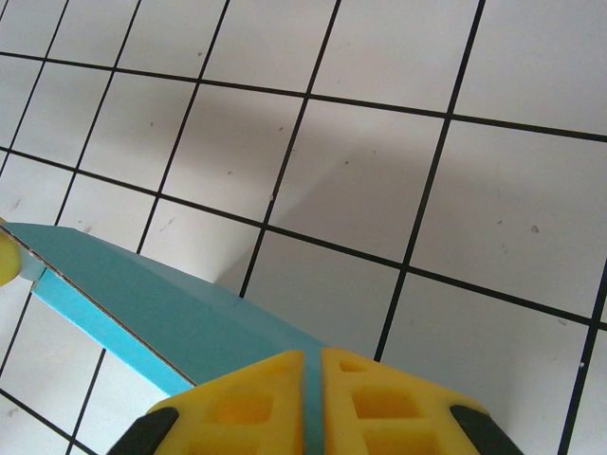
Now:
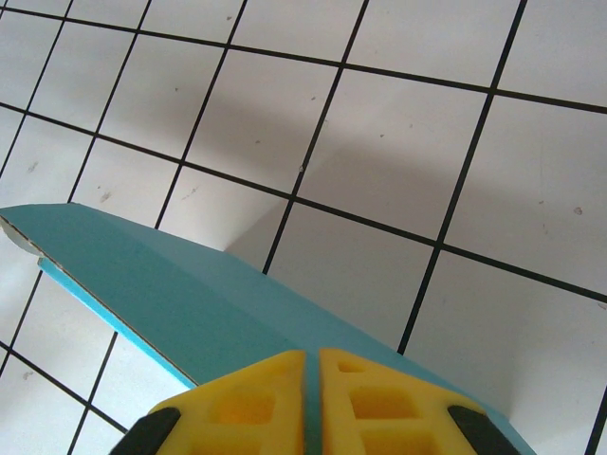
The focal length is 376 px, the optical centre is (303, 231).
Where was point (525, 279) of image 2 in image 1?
[488, 297]
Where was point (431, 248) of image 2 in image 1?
[397, 271]
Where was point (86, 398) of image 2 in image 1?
[70, 433]
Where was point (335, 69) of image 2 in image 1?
[300, 100]
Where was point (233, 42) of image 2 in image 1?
[204, 76]
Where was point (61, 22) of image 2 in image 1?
[41, 62]
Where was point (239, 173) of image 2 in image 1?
[213, 204]
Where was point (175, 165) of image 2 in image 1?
[152, 197]
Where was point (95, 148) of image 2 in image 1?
[75, 183]
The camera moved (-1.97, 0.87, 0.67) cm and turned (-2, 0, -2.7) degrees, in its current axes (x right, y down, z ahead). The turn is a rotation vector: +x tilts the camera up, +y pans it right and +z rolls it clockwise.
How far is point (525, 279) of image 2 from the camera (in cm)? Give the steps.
Match in image 1: (488, 297)
Lens distortion: small
Without the rotation = (488, 297) rotated by (2, 0, 2.7) degrees = (484, 292)
Disparity in x = 484 - 525 = -41 px
Pixels from centre = 484 - 303 = 181 px
Depth = (focal length * move right - pixels from centre * move ahead) / disparity = (376 * (-1.97) - 181 * 0.67) / (-41) = (-740.72 - 121.27) / (-41) = -861.99 / (-41) = 21.0 cm
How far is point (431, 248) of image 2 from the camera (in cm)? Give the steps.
Match in image 1: (397, 271)
Lens distortion: small
Without the rotation = (397, 271) rotated by (2, 0, 2.7) degrees = (395, 262)
Disparity in x = 395 - 431 = -36 px
Pixels from centre = 395 - 303 = 92 px
Depth = (focal length * move right - pixels from centre * move ahead) / disparity = (376 * (-1.97) - 92 * 0.67) / (-36) = (-740.72 - 61.64) / (-36) = -802.36 / (-36) = 22.3 cm
